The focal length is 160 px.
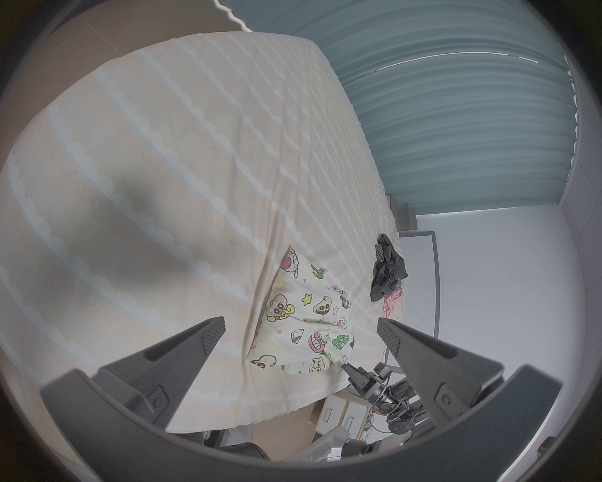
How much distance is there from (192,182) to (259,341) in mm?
229

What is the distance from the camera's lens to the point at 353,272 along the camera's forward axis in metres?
0.563

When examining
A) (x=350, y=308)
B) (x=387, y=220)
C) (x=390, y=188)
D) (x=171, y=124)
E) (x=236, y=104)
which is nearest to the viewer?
(x=171, y=124)

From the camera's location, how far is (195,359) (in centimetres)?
6.2

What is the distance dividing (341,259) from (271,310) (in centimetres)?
31.1

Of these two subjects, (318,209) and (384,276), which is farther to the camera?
(384,276)

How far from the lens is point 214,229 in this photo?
192mm

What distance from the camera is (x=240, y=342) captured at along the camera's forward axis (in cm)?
20.1

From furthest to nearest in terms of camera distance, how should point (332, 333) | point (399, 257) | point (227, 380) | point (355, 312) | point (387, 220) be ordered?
point (387, 220) > point (399, 257) > point (355, 312) > point (332, 333) > point (227, 380)

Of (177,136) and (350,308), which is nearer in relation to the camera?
(177,136)

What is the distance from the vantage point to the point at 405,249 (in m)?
1.642

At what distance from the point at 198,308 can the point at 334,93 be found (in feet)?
3.202

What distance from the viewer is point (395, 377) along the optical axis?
1.031 metres

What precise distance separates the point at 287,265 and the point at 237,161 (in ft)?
0.610

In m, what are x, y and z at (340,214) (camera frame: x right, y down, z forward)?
(0.127, -0.083, 0.504)

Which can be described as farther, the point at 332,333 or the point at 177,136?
the point at 332,333

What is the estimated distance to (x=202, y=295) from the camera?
0.560 ft

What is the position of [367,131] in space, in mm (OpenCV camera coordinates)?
(590, -962, 1206)

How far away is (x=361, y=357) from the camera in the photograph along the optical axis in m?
0.638

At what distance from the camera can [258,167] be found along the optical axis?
0.254 metres

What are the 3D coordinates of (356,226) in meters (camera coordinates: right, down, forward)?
(0.221, -0.056, 0.619)

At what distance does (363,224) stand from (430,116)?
1.196m

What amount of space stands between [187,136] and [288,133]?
0.224 m
